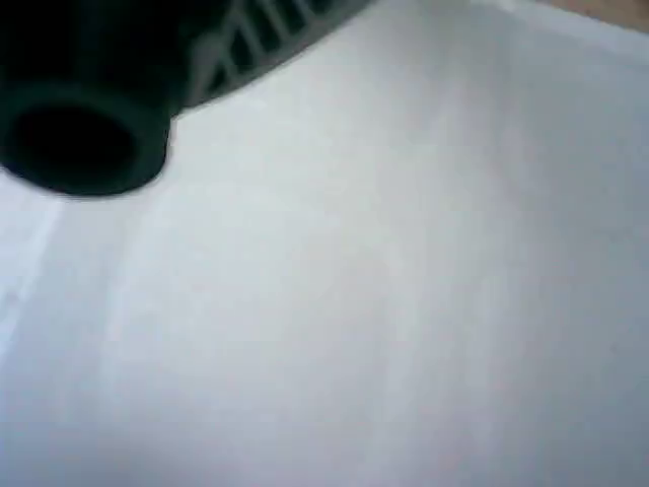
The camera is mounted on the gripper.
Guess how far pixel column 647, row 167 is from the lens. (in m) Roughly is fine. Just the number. 0.19
